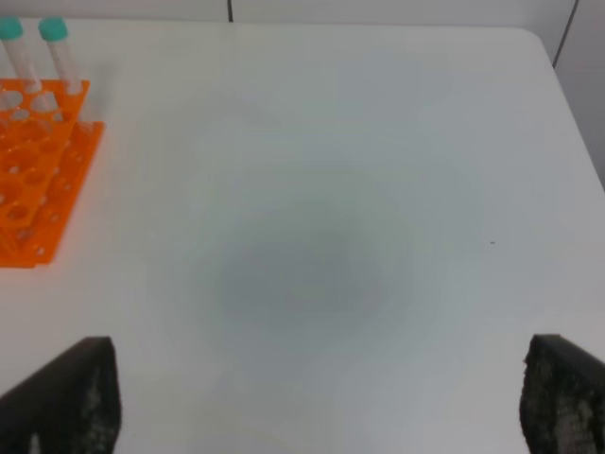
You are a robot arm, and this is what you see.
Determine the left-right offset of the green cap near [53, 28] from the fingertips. 7.3 in left
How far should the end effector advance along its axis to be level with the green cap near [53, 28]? 15.1 in
